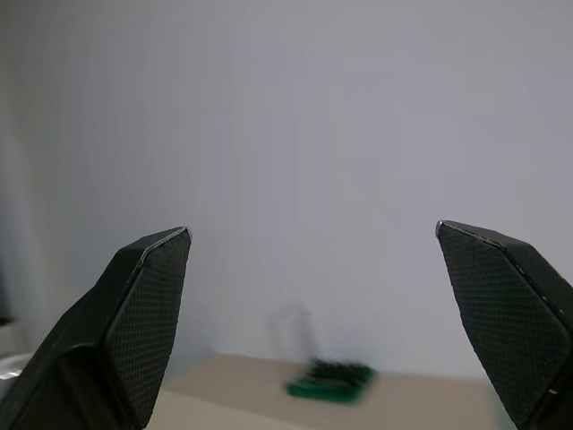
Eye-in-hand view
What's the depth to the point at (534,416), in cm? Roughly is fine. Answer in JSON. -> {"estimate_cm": 7}
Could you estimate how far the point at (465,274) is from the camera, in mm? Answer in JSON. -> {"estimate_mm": 90}
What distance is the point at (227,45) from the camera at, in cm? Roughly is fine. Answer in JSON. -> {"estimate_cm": 80}
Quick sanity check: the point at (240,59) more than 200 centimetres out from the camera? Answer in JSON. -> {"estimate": false}
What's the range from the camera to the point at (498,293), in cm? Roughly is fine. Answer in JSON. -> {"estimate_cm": 8}
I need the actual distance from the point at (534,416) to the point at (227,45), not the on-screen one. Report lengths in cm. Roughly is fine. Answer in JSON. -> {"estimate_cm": 87}
